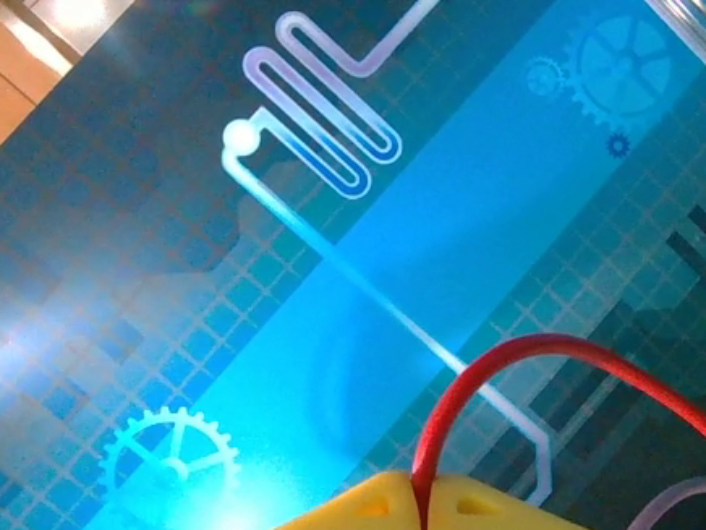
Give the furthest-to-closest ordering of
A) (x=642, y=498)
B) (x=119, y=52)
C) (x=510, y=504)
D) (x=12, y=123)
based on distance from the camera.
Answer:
(x=12, y=123)
(x=642, y=498)
(x=119, y=52)
(x=510, y=504)

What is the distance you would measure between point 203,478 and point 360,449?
0.181 m

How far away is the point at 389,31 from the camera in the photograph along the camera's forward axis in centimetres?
72.2

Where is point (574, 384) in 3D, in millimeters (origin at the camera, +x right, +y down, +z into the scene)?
(268, 145, 744)

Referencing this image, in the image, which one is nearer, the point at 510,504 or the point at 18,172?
the point at 510,504

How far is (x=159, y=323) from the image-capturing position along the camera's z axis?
0.728 m

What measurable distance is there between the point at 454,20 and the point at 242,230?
1.121ft

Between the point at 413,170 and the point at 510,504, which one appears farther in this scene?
the point at 413,170

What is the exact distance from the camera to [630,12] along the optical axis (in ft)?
2.395

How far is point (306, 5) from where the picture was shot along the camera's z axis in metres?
0.716

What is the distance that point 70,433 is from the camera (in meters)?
0.731

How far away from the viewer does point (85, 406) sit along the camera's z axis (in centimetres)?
73.0

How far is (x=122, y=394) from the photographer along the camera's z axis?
2.398ft

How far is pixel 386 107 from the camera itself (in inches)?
28.56

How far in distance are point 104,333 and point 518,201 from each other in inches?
19.37

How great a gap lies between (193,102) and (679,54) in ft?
1.886

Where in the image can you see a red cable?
[536,342]

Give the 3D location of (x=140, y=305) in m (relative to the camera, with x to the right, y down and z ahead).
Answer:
(-0.234, 0.045, 0.727)
